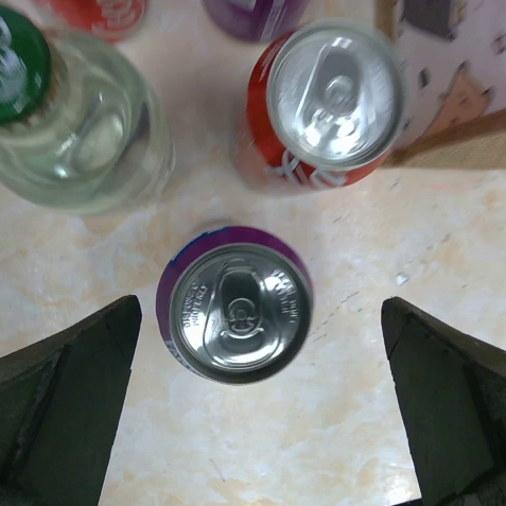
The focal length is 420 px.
* **the red can at (323, 119)_width:** 6.2cm.
* **which farther the purple can at (251, 20) vs the purple-rimmed can at (236, 292):** The purple can.
* **3D dist the purple can at (251, 20) to the red can at (323, 119):** 10.8cm.
